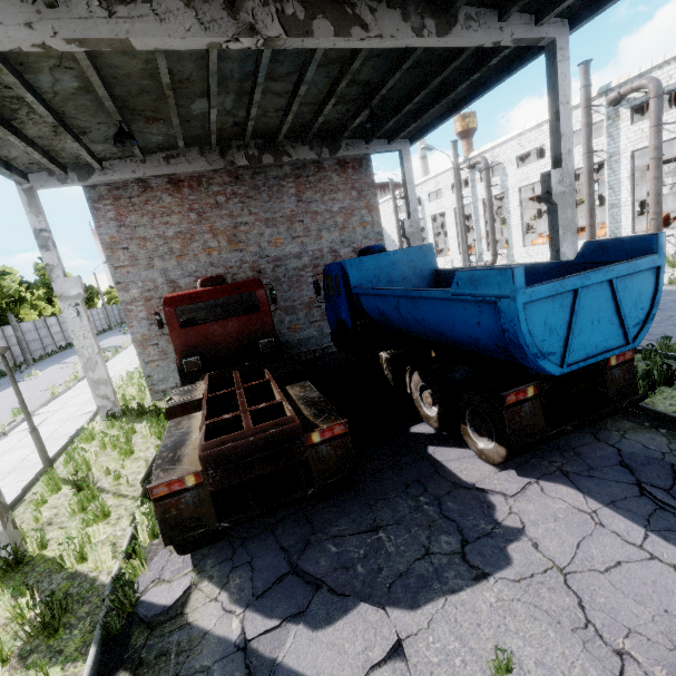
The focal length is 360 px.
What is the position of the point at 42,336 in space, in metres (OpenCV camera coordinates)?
(-30.54, -0.12, 37.17)

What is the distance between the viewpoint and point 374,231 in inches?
606

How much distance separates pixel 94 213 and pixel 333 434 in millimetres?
12008

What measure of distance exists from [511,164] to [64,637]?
123 feet

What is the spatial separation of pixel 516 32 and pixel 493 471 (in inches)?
352

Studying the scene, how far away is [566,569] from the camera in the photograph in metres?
3.92

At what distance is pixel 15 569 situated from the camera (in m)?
5.59

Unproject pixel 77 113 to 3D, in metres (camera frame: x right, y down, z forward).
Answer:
(-6.07, -5.25, 8.40)

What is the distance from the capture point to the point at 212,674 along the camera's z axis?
359cm

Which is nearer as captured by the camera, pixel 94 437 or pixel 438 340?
pixel 438 340

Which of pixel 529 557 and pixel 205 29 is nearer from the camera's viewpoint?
pixel 529 557

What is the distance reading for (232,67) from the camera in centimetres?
825

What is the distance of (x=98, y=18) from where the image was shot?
533cm

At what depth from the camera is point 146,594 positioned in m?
4.71

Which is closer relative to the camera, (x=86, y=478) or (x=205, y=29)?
(x=205, y=29)

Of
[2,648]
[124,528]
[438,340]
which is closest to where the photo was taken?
[2,648]

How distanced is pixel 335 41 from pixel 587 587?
8.92 metres

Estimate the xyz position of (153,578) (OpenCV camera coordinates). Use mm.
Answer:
(-2558, 3333, 4933)

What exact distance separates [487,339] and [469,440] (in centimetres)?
196

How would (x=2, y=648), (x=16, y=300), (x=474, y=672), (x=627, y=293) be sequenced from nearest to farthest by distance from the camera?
(x=474, y=672), (x=2, y=648), (x=627, y=293), (x=16, y=300)

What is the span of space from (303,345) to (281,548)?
10406 millimetres

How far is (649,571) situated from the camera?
3.72 metres

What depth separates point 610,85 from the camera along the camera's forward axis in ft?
73.9
